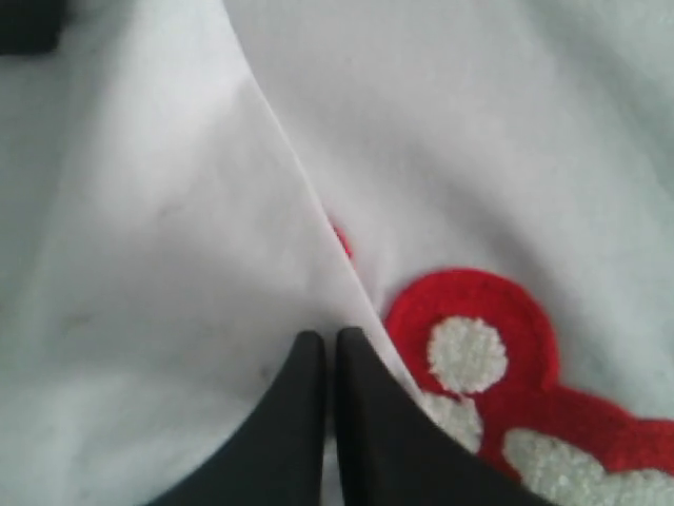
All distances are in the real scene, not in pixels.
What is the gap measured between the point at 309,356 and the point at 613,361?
0.08 meters

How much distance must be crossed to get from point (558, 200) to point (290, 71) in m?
0.08

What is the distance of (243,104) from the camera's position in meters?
0.14

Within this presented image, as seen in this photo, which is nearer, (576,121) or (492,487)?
(492,487)

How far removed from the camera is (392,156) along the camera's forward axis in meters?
0.14

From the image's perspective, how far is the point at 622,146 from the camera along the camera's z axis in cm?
13.2

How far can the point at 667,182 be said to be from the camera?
5.10 inches

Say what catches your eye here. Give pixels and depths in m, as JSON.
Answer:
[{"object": "red lettering", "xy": [473, 315], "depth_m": 0.134}]

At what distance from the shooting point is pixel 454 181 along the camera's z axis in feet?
0.45

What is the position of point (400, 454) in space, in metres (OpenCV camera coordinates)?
(0.009, 0.030, 0.070)

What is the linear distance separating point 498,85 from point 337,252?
61 millimetres

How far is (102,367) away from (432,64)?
11.6cm

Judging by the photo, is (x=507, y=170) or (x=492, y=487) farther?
(x=507, y=170)

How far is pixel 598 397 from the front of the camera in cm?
12.8

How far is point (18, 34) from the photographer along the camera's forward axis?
0.15 meters

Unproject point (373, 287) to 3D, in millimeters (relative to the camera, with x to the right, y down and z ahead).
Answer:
(10, 15, 137)

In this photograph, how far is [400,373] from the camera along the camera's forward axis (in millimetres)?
135
